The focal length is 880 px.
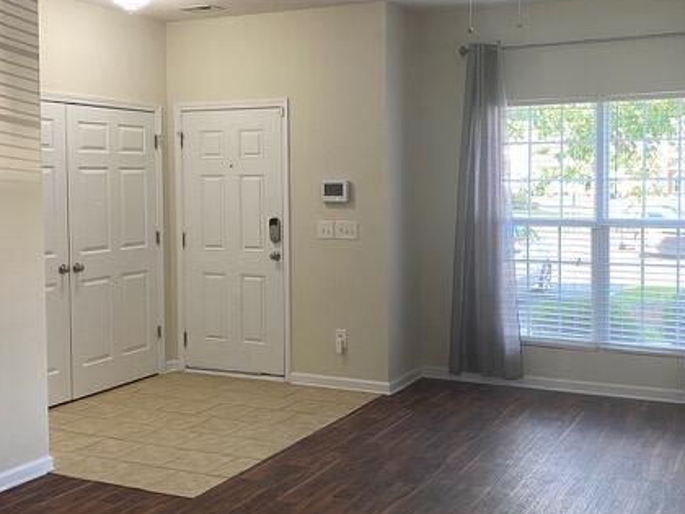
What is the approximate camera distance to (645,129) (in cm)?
556

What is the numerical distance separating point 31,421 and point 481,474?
2226 mm

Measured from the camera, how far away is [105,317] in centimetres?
612

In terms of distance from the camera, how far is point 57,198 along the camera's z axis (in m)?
5.70

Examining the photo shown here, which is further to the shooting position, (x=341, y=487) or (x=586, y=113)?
(x=586, y=113)

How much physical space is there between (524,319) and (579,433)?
46.8 inches

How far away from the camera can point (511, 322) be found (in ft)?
19.7

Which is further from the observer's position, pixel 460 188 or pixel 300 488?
pixel 460 188

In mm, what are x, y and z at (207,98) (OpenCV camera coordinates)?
(-980, -1155, 6439)

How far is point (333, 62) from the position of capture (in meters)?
6.00

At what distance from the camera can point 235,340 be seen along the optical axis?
656 cm

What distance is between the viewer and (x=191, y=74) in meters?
6.49

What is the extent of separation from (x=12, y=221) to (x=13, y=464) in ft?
3.83

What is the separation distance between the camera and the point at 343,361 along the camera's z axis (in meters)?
6.16

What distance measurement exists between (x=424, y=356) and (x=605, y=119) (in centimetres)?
212

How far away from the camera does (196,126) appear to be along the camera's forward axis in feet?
21.4

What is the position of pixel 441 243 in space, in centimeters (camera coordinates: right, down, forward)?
(71, -9, 633)

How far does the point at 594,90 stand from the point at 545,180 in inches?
26.3

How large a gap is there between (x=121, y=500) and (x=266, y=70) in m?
3.25

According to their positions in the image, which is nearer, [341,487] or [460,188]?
[341,487]

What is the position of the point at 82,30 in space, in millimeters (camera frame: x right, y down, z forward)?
(-1700, -1484, 5788)
